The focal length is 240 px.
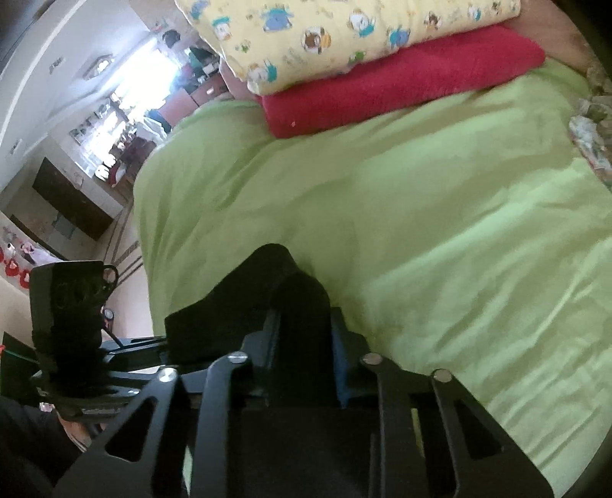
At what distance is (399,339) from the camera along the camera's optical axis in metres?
0.124

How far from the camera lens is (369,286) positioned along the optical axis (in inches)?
5.72

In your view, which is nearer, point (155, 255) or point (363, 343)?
point (363, 343)

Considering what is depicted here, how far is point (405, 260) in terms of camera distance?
14.1 cm

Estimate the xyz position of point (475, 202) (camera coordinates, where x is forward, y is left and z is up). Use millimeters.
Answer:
(133, -122, 36)

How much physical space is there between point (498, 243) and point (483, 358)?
74 mm

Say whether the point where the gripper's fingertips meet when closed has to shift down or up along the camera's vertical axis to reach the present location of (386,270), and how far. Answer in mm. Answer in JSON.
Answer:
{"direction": "up", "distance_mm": 25}

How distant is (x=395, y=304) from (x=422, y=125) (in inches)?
6.81

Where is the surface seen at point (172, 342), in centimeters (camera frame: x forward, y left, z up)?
(14.6, 9.6, -6.6)

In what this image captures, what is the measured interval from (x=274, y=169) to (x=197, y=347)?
0.189 m

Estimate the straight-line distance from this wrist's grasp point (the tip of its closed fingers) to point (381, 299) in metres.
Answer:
0.049

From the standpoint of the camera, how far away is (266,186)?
235mm

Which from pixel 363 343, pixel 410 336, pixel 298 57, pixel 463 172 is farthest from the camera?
pixel 298 57

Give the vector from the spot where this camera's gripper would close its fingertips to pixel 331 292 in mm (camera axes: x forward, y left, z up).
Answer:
(26, -18, 10)

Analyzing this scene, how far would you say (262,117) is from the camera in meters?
0.308

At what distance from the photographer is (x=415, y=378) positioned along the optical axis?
0.228 feet

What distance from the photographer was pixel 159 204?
274 mm

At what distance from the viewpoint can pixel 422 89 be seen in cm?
19.0

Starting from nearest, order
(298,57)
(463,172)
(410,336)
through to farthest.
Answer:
(410,336), (463,172), (298,57)

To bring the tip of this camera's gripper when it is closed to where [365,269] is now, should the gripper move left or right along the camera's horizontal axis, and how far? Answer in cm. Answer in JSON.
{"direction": "right", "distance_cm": 3.9}

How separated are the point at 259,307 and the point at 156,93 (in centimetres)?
419.0

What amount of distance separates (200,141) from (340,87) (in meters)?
0.193

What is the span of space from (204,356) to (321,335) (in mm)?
82

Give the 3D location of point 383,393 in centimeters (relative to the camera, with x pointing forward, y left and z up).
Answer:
(6.1, -2.5, -4.4)

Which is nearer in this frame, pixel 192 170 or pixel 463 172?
pixel 463 172

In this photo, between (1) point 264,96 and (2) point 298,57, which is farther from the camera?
(1) point 264,96

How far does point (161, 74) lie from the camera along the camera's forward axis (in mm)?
1935
